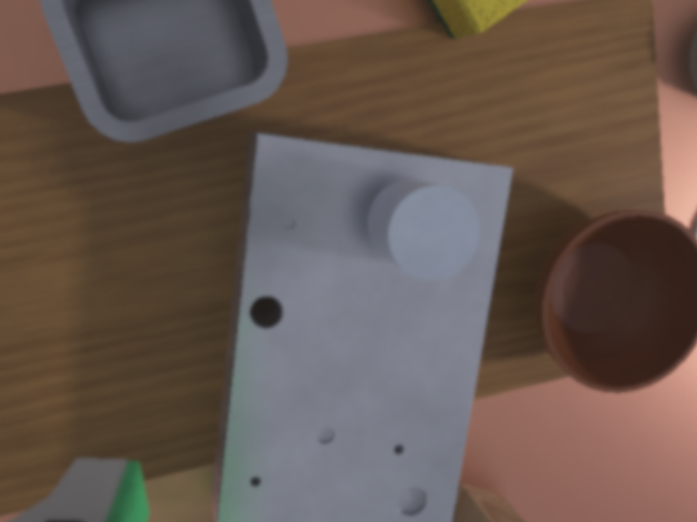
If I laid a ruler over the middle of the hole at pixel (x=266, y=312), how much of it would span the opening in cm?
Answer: 1.6
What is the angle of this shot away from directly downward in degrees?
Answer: 15
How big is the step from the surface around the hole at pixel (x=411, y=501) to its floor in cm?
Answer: 0.4
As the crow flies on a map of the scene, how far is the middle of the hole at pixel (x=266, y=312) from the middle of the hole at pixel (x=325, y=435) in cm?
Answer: 7.0
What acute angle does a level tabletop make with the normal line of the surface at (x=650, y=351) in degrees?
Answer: 22
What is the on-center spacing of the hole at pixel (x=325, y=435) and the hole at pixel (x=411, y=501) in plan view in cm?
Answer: 6.1
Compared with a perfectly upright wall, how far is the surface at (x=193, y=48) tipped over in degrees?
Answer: 90
